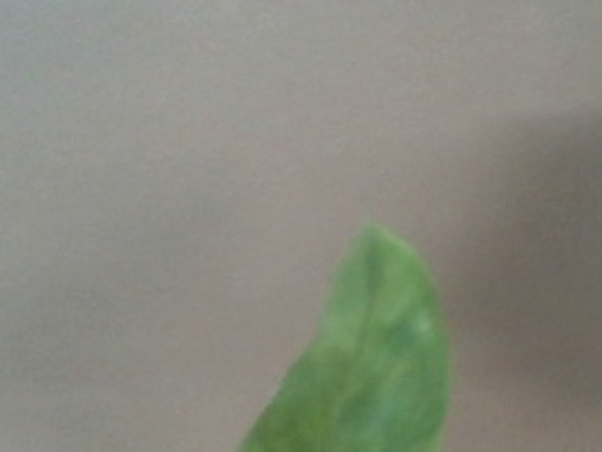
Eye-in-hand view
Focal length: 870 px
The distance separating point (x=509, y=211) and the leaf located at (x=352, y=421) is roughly 4.5 inches.
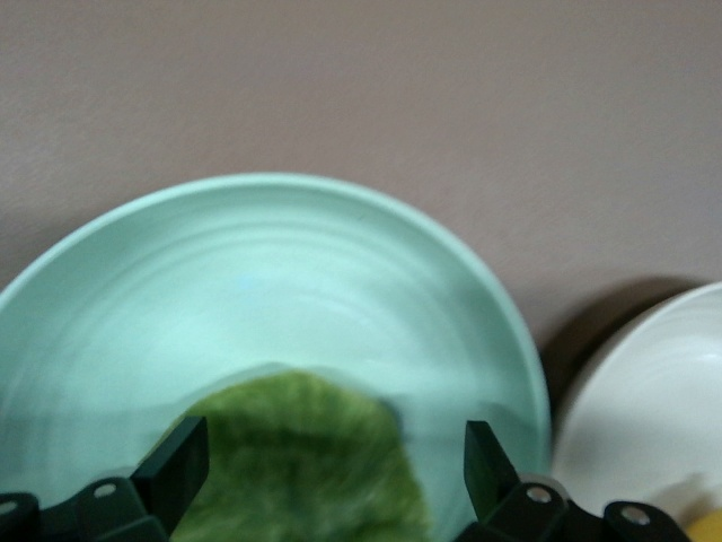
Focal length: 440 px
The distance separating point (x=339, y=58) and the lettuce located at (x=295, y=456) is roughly 5.9 inches.
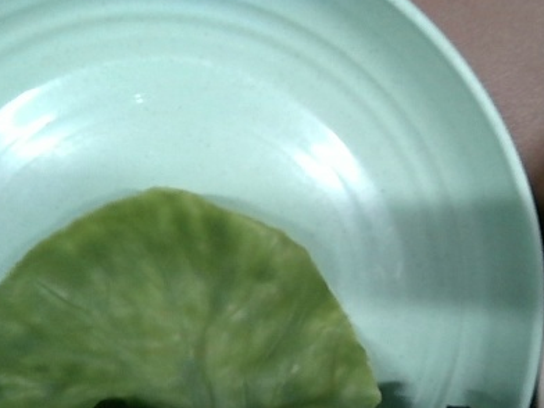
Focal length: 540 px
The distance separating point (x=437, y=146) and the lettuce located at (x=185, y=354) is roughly 3.4 inches.
